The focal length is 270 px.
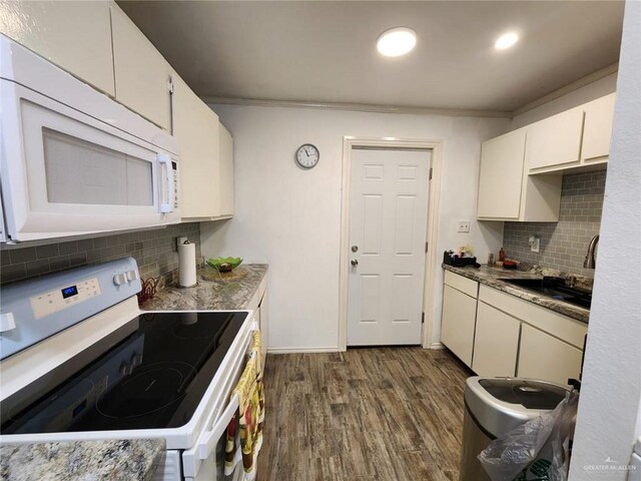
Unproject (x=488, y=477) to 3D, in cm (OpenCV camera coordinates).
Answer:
(63, 89, 101)

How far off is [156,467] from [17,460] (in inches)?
9.6

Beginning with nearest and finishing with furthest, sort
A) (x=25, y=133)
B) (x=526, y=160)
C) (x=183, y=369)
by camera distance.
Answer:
(x=25, y=133) → (x=183, y=369) → (x=526, y=160)

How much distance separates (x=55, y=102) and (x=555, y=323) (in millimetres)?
2303

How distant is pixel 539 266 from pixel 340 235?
5.78 feet

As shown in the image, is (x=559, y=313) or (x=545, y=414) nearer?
(x=545, y=414)

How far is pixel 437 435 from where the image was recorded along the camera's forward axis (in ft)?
5.60

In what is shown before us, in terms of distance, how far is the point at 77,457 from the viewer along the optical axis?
1.70 feet

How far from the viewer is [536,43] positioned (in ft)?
5.15

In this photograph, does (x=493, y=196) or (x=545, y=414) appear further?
(x=493, y=196)

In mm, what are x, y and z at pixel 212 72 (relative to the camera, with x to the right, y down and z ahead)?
(-790, -1231, 1968)

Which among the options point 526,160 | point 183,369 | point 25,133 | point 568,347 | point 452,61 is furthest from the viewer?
point 526,160

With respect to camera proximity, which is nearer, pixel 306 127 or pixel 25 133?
pixel 25 133

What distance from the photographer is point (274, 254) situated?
2.60 m

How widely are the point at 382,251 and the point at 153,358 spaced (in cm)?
217

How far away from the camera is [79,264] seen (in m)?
1.11

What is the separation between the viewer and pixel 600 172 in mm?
1888

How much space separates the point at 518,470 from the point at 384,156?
2.35 meters

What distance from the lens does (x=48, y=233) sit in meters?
0.57

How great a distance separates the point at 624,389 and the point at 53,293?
1478 mm

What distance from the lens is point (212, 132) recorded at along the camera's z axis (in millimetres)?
1826

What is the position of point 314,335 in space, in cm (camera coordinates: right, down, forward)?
(-6, 95, 269)

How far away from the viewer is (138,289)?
4.11 ft
